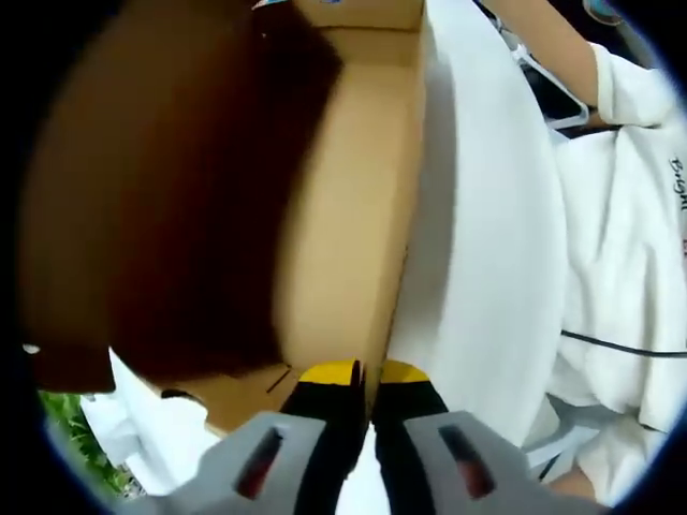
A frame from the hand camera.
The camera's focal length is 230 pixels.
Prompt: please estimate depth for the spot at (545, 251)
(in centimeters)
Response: It's 13.6 centimeters away.

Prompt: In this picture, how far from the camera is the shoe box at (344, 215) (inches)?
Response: Somewhere near 6.2 inches.

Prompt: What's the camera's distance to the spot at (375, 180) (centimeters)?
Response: The camera is 15.8 centimeters from the spot at (375, 180).

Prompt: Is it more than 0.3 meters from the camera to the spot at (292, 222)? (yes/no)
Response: no

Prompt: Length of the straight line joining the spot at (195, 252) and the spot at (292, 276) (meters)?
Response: Best guess: 0.089 meters.

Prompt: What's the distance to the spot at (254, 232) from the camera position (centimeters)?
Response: Somewhere near 16.3 centimeters.

